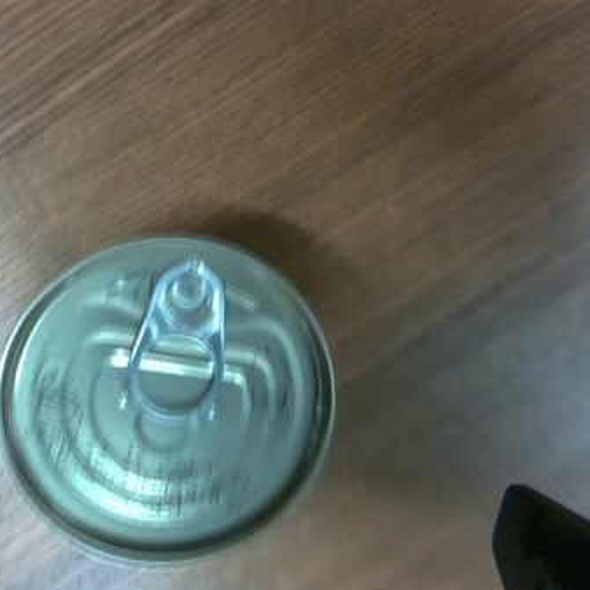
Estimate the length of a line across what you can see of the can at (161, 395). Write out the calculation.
Real span ≈ 7.6 cm
Opposite edges: (108, 251), (219, 548)
Span in the image = sqrt((219 - 108)^2 + (548 - 251)^2) = 317 px
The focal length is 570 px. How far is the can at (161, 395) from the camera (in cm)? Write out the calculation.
Depth = focal length * real span / span in the image = 570 * 7.6 / 317 = 13.7 cm
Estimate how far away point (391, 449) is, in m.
0.172
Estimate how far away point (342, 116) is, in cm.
15.4
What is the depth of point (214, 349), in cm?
12.5
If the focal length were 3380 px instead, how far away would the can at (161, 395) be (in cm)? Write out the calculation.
Depth = focal length * real span / span in the image = 3380 * 7.6 / 317 = 81.0 cm
